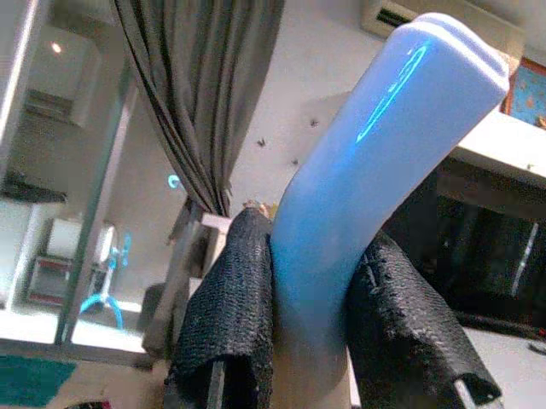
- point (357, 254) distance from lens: 7 cm
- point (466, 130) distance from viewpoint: 7 cm
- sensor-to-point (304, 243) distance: 7 cm
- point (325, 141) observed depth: 7 cm
